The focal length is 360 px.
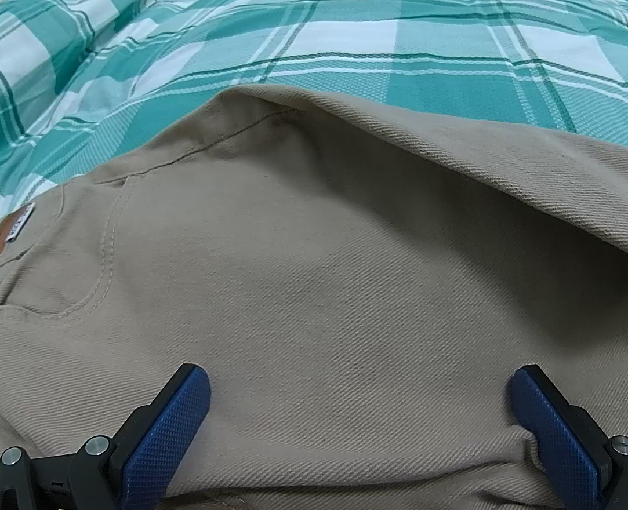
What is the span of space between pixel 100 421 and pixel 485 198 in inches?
6.15

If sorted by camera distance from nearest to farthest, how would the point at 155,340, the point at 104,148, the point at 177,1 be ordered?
the point at 155,340
the point at 104,148
the point at 177,1

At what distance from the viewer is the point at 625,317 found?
3.01 inches

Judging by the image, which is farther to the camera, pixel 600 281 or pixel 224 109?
pixel 224 109

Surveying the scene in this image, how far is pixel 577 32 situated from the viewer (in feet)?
0.666

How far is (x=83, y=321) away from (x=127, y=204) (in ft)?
0.209

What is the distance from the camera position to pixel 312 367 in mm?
101

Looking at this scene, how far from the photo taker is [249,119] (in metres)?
0.165

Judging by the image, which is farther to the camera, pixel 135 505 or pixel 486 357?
pixel 486 357

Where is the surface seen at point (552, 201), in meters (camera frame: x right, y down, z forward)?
(0.069, -0.016, 0.087)

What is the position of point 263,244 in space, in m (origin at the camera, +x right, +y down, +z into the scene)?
(-0.019, -0.004, 0.132)

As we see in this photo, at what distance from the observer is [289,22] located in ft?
0.881

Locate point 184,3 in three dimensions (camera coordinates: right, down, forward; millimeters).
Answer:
(-234, -422, 467)

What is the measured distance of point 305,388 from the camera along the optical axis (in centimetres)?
9.8

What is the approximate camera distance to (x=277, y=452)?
3.29 inches

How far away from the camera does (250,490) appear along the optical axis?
8.0cm

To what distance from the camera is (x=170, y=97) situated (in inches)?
8.96

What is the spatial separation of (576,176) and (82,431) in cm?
18.3

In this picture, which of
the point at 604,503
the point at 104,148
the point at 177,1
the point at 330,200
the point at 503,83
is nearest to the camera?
the point at 604,503

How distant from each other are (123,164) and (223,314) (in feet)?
0.412

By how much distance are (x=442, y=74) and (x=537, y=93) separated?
57mm

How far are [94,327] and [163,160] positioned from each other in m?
0.095

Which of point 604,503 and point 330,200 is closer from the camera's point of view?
point 604,503
